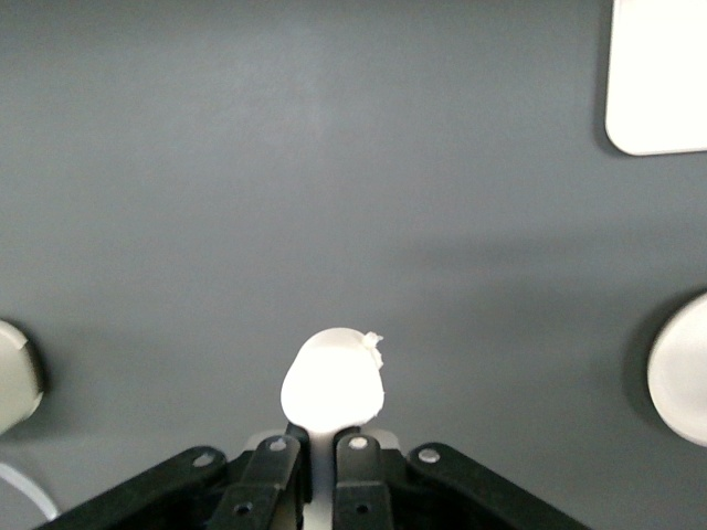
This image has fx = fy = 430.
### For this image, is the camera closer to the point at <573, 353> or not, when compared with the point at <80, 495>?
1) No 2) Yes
2

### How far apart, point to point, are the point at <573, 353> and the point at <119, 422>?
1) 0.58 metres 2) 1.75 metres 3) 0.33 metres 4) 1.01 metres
1

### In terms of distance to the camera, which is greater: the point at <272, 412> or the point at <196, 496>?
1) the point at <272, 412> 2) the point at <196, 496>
1

